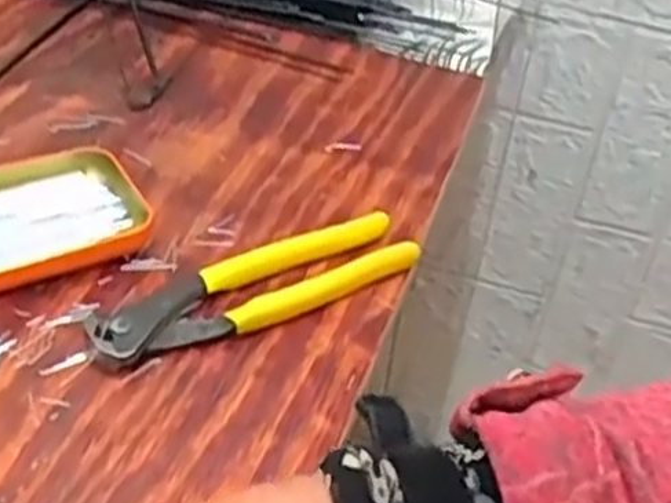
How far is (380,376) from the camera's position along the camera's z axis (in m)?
1.175

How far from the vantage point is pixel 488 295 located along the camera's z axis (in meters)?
1.095

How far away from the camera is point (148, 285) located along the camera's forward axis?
469 millimetres

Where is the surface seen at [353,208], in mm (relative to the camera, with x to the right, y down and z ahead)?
(10, -23, 537)

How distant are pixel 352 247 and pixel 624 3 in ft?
1.634

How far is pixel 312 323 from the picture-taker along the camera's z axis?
0.462m

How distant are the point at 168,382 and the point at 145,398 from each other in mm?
14

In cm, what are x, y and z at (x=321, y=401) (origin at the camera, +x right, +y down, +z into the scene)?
(-0.6, 6.5, 42.5)

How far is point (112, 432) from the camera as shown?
39.9 centimetres

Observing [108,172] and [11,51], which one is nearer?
[108,172]

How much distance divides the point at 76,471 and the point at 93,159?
0.197m

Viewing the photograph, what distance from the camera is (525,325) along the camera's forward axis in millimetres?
1108

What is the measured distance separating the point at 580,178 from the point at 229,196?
544mm

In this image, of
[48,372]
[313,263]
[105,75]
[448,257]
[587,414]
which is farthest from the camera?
[448,257]

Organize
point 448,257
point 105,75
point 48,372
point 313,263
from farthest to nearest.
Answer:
1. point 448,257
2. point 105,75
3. point 313,263
4. point 48,372

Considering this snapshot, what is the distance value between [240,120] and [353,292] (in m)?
0.164

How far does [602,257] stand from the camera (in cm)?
102.7

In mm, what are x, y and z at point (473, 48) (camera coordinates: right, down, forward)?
(104, -153, 750)

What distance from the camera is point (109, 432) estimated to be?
0.398 m

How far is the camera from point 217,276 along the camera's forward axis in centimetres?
46.1

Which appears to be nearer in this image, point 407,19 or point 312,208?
point 312,208

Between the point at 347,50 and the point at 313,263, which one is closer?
the point at 313,263

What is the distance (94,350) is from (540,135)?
0.639 m
